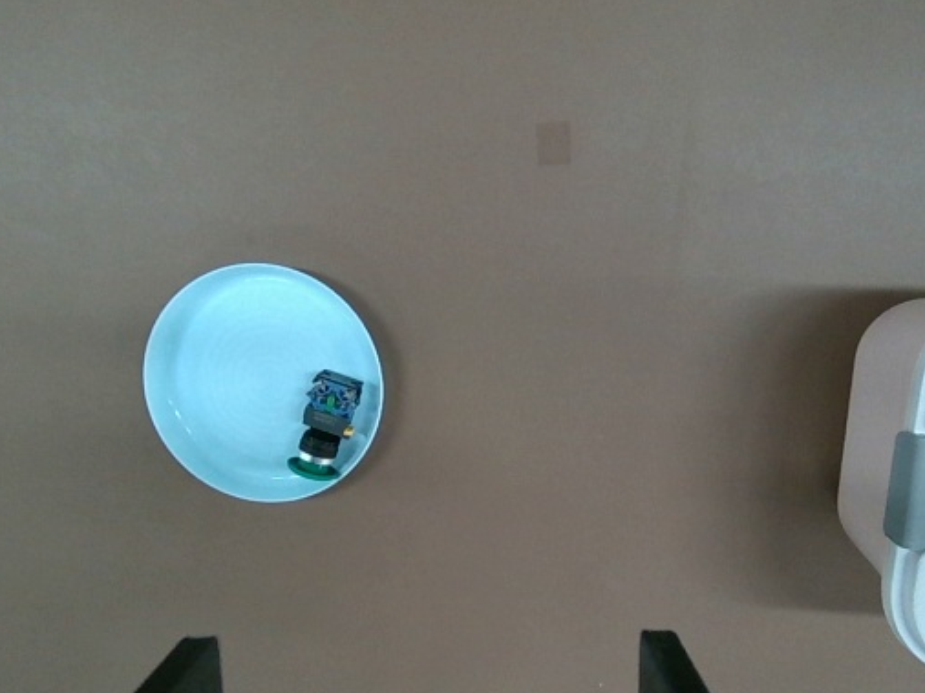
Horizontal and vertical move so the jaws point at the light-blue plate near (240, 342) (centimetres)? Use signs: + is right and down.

(-17.5, -5.5)

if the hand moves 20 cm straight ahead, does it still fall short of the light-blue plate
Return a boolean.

True

